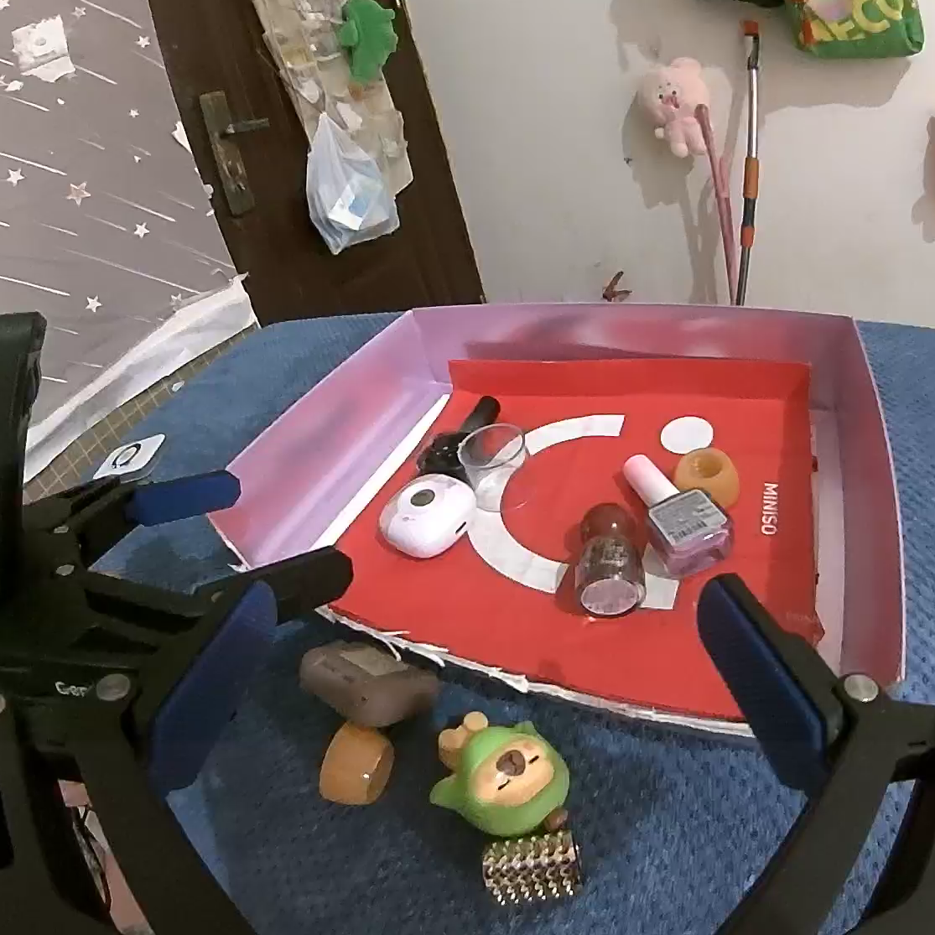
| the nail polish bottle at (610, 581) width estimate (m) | 0.027 |
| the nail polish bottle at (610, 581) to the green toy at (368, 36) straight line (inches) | 48.3 |
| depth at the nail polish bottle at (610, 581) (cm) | 20.0 |
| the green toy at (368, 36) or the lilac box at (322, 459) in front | lilac box |
